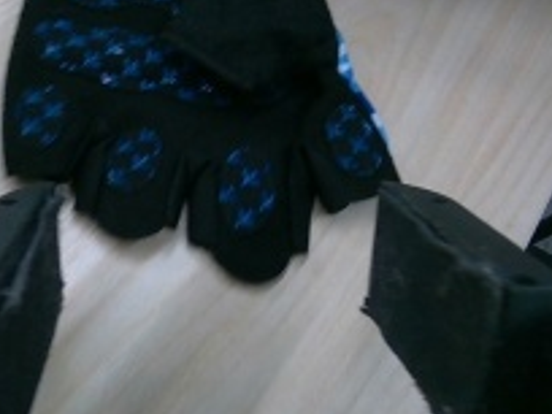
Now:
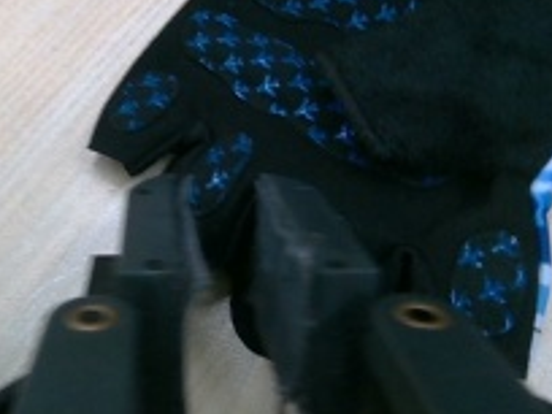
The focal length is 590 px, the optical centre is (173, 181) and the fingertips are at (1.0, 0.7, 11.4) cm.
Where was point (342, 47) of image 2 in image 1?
[176, 21]
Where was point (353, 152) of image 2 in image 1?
[218, 97]
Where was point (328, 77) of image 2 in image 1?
[179, 46]
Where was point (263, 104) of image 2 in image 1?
[132, 84]
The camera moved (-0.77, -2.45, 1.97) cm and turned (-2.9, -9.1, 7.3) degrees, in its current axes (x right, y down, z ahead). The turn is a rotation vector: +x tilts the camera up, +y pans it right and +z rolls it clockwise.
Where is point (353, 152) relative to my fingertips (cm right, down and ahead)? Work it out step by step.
Match in image 1: (218, 97)
Lens distortion: small
Without the rotation = (218, 97) rotated by (2.9, 9.1, -7.3) degrees = (301, 53)
Parallax in y = 53 - 152 = -99 px
Pixels from centre = 53 - 181 = -128 px
Depth = (focal length * move down - pixels from centre * move ahead) / parallax = (590 * (-2.45) - (-128) * 1.97) / (-99) = (-1445.5 - (-252.16)) / (-99) = -1193.34 / (-99) = 12.1 cm
Right of the camera = (x - centre x) * depth / focal length = (353 - 173) * 12.1 / 590 = 3.7 cm
Down from the camera = (y - centre y) * depth / focal length = (152 - 181) * 12.1 / 590 = -0.6 cm
Offset = (right, down, depth) - fingertips = (3.7, -0.6, 12.1) - (1.0, 0.7, 11.4) = (2.7, -1.3, 0.7) cm
Is that point where the fingertips would close? maybe
